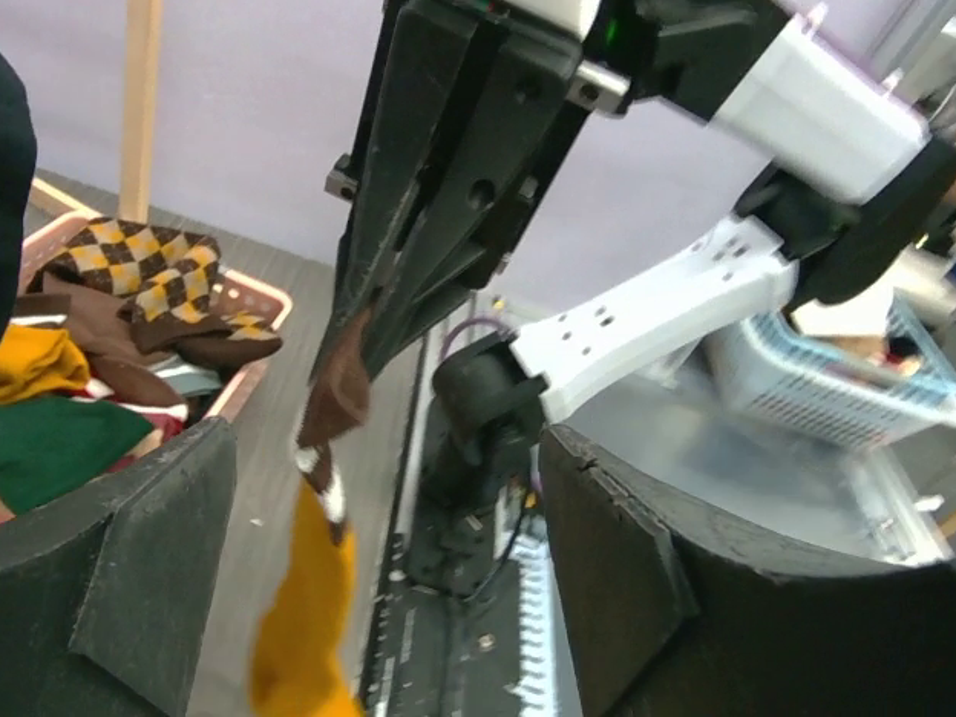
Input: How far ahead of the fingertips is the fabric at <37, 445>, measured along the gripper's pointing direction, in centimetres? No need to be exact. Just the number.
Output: 11
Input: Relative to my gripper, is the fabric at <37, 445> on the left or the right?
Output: left
